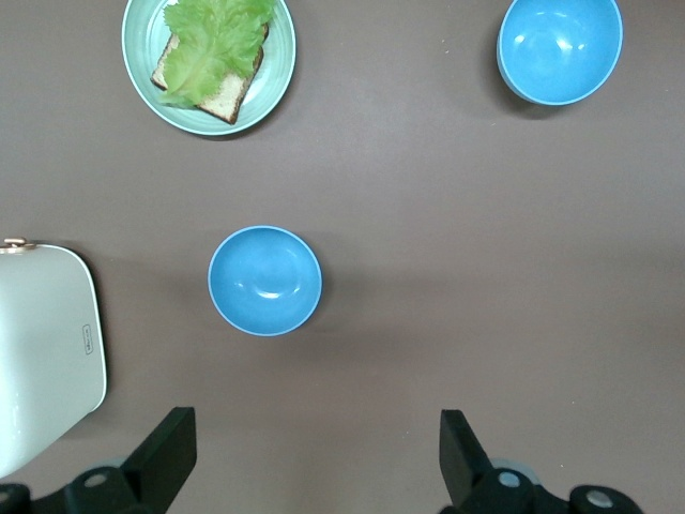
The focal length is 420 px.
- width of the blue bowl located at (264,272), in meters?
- Around 0.138 meters, I'd say.
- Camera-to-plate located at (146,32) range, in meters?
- It's 0.483 meters away.
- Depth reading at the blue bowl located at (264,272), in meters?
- Its depth is about 0.536 meters.
